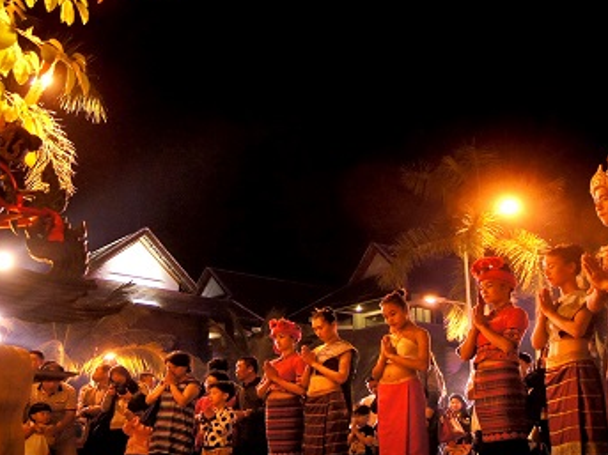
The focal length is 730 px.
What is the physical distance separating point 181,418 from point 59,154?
14.1 ft

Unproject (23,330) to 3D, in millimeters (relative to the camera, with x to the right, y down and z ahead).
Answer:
(-10281, 3750, 26814)

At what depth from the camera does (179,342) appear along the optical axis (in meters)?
30.9

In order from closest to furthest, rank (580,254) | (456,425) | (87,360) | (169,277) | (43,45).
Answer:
(43,45), (580,254), (456,425), (87,360), (169,277)

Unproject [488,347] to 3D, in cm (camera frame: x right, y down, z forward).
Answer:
(147, 96, 589)

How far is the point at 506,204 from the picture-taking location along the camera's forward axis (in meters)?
16.2

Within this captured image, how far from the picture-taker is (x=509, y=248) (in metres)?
17.9

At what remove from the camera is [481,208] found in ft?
60.9

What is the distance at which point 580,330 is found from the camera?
5.14 metres

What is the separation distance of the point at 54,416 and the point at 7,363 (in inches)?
239

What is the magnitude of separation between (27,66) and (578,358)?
4146 mm

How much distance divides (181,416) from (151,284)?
23.0 meters

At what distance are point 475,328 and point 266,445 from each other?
3.62m

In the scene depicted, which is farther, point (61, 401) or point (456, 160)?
point (456, 160)

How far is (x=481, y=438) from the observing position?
574 cm

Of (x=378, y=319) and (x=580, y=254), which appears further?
(x=378, y=319)

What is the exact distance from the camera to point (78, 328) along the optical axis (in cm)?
2721

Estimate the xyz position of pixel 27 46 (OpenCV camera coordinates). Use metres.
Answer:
(-1.97, -1.29, 5.08)

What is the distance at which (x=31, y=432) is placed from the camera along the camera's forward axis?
33.7ft

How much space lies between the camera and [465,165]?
1880cm

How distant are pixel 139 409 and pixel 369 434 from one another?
143 inches

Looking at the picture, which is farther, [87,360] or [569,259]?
[87,360]

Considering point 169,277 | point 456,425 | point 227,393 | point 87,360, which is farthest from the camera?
point 169,277
